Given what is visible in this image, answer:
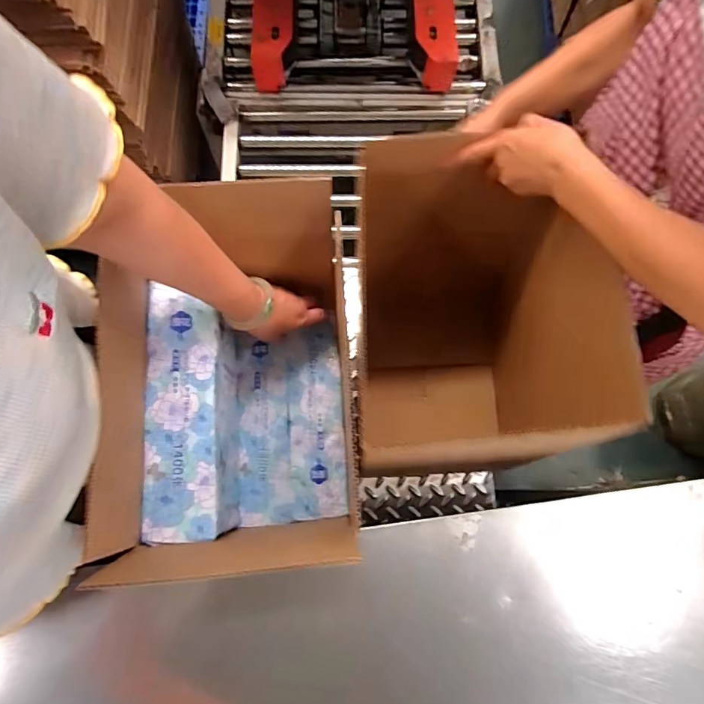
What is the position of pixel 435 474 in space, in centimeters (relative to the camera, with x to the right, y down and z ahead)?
(15.8, 23.4, 87.6)

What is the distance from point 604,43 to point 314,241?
0.406 meters

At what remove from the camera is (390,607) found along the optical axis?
542mm

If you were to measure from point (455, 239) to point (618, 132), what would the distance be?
0.856ft

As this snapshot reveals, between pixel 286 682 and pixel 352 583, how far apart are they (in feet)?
1.017

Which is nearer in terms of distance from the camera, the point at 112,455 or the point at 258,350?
the point at 112,455

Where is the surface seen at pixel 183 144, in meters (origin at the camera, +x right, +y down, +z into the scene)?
(-0.476, -0.585, 1.317)

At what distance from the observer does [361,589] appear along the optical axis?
55.1 cm

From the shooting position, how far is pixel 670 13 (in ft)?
1.432

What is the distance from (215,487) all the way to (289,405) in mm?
208

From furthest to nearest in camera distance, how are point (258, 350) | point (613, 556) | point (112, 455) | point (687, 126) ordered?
point (258, 350)
point (613, 556)
point (112, 455)
point (687, 126)

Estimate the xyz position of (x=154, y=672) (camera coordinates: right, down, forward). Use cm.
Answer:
(-31.5, 51.0, 70.9)

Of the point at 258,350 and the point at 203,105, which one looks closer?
the point at 258,350

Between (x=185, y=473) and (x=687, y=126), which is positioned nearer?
(x=687, y=126)

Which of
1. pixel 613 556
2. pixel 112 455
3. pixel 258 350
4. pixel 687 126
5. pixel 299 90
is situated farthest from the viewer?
pixel 299 90

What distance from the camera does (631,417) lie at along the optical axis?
0.437m

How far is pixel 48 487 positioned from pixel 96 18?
90.8 centimetres

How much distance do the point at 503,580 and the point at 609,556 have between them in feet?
0.454

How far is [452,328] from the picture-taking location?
0.863 m

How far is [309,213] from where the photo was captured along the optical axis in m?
0.566

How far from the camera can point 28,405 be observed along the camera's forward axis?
25.0 centimetres

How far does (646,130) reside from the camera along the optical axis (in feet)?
1.570

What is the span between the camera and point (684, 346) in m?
0.585
